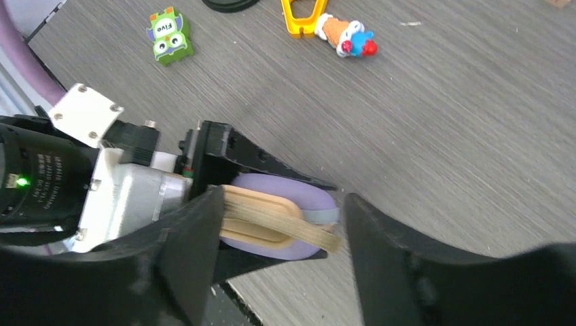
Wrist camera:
[INFO] measured fingertip distance to the ice-cream toy @ <346, 35> (centimeters): 24.1
[INFO] measured fingertip distance to the green toy @ <168, 33> (centimeters): 34.2
